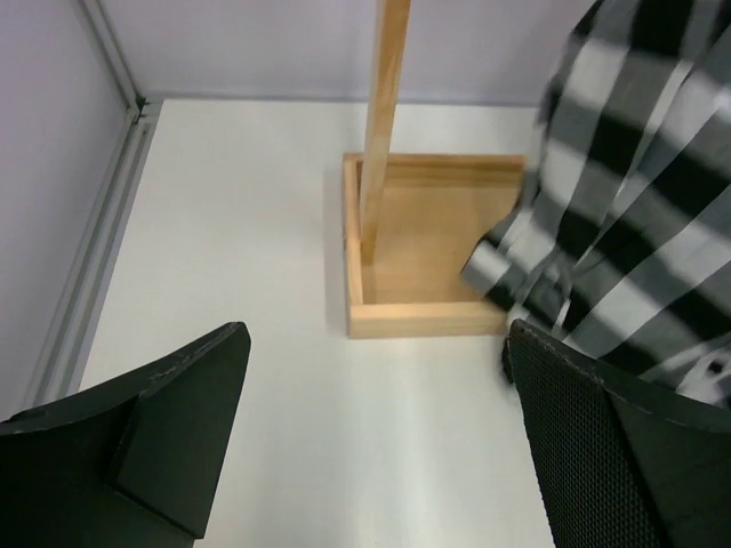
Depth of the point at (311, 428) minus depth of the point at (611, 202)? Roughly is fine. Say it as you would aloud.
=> nine centimetres
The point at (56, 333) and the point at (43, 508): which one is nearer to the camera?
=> the point at (43, 508)
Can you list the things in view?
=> Wooden tray, upright wooden strip, checked cloth, white tabletop, metal rail, dark gripper jaws
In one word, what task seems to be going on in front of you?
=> Assembly
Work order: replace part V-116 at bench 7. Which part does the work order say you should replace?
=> Part V-116
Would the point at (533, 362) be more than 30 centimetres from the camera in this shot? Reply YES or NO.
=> NO
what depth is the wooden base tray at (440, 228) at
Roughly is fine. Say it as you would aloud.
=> fifty-seven centimetres
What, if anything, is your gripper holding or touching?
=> Your gripper doesn't appear to be holding or touching anything, as its jaws are open and apart.
